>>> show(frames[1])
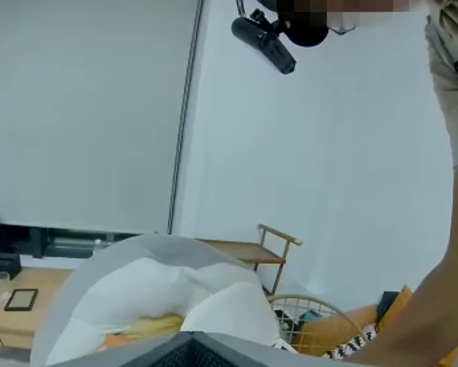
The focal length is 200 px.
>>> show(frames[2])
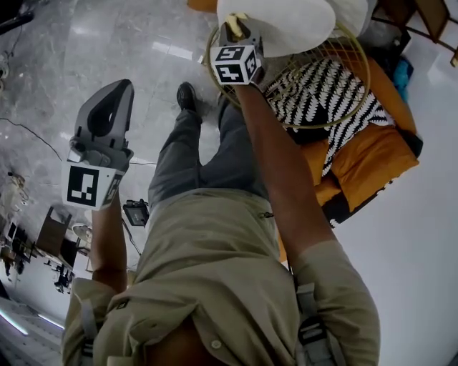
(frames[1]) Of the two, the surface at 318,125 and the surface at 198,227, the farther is the surface at 318,125.
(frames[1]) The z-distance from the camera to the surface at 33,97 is 33.4 in.
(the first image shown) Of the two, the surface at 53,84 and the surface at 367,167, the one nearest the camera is the surface at 53,84.
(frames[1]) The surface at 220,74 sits 45.7 in from the camera.
